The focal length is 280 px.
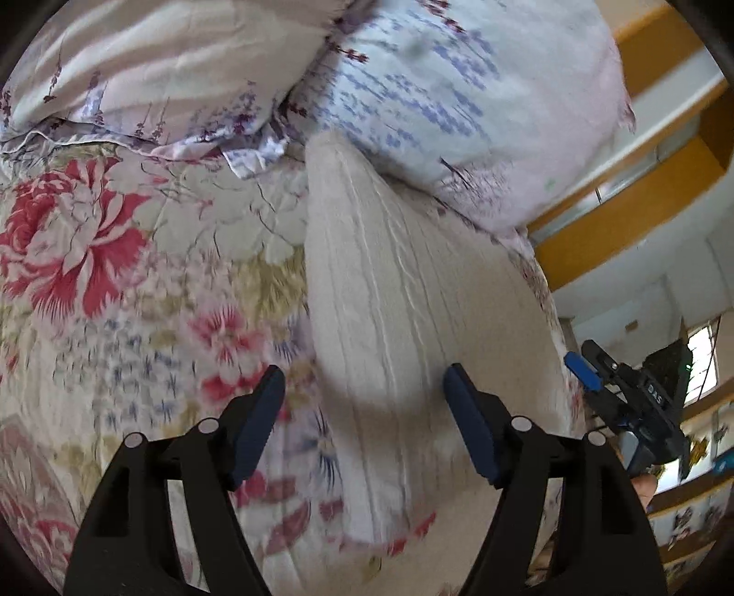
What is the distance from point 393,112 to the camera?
0.20 m

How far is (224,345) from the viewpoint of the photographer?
0.400 feet

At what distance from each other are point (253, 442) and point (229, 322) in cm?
6.9

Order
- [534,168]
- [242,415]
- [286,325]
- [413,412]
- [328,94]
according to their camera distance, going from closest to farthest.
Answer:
[242,415] → [413,412] → [286,325] → [328,94] → [534,168]

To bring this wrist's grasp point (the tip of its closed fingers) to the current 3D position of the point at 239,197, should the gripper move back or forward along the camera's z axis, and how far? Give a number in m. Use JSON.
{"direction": "forward", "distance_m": 0.030}

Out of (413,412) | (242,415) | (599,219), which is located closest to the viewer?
(242,415)

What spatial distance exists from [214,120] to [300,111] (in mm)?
80

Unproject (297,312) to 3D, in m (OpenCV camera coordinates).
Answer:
(-0.038, 0.007, 0.153)

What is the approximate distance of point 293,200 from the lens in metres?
0.19

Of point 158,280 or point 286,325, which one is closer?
point 158,280

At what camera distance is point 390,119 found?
20.3cm

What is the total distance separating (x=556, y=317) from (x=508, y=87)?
0.45 m

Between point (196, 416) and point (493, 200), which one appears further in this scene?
point (493, 200)

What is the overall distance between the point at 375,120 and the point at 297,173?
8.0 centimetres

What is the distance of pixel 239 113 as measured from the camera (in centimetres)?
14.8

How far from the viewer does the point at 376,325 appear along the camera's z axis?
0.11 meters

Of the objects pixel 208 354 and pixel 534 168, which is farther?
pixel 534 168

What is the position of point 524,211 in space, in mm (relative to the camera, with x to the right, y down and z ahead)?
(220, -123, 333)

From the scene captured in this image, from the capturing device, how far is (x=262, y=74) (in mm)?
130

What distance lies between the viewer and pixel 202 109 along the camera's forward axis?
0.411 feet

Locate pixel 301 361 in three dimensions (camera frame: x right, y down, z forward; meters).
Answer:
(-0.034, 0.033, 0.142)

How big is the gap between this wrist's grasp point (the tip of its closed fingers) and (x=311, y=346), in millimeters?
36

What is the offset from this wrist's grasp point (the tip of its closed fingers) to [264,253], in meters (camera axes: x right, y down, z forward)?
(-0.059, -0.062, 0.026)

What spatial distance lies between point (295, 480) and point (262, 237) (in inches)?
5.35

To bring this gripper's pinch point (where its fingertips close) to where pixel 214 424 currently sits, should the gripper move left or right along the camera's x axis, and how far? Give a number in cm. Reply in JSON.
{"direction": "left", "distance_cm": 4.7}

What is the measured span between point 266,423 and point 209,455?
2.9cm

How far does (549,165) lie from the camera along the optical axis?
0.866 feet
